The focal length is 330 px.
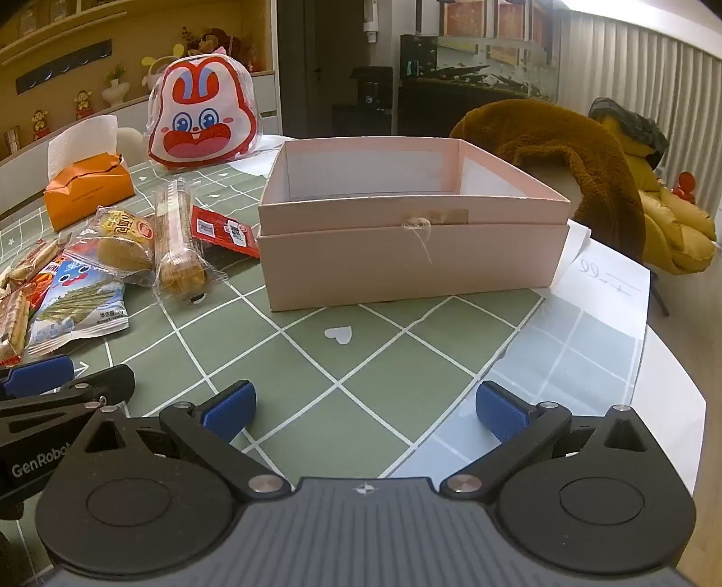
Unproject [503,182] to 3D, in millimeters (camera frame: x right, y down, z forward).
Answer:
(125, -111, 271)

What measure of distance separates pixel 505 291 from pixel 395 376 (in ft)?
0.358

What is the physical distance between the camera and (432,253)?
0.197 m

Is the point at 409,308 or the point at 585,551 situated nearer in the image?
the point at 585,551

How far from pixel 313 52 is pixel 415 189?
3.038 metres

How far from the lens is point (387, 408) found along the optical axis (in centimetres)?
15.2

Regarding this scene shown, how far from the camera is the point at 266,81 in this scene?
1239 mm

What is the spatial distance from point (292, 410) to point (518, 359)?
0.406ft

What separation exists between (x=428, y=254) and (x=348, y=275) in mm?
49

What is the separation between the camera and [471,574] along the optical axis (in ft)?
0.113

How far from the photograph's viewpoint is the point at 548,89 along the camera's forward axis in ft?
5.108

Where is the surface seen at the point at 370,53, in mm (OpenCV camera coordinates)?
(47, -1879, 1994)

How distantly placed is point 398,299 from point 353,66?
107.00 inches

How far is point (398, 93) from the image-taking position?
205.7 centimetres

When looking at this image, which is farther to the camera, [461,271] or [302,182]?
[302,182]

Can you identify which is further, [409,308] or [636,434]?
[409,308]

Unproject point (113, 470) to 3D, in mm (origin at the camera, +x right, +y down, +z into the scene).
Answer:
(-51, 34, 48)

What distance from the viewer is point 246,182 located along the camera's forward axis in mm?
418

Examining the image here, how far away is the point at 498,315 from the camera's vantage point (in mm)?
202

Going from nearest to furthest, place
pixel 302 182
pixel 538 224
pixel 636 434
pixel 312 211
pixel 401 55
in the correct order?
pixel 636 434 → pixel 312 211 → pixel 538 224 → pixel 302 182 → pixel 401 55

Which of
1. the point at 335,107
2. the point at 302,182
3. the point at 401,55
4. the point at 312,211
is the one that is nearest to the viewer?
the point at 312,211

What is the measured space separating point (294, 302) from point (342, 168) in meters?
0.203

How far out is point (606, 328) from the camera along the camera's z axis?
0.626 feet
